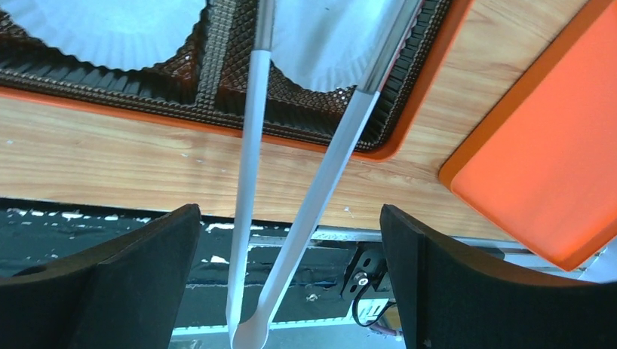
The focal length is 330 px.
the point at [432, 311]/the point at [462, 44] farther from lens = The point at [462, 44].
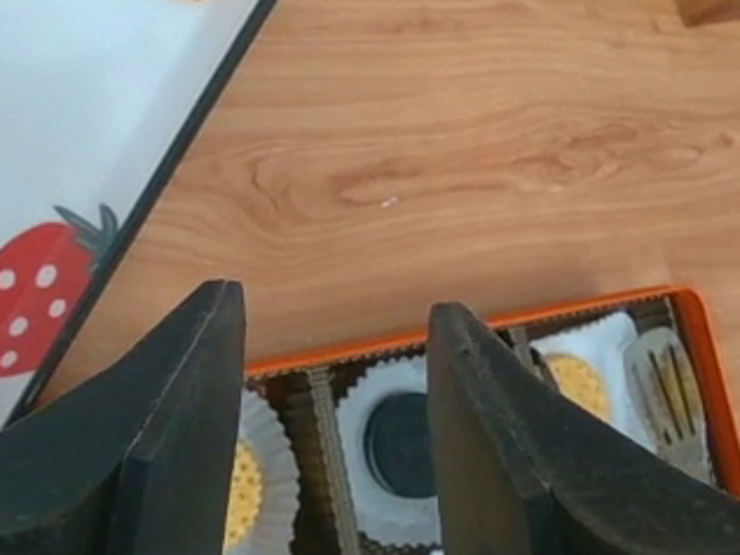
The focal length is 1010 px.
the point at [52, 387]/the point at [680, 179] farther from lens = The point at [680, 179].
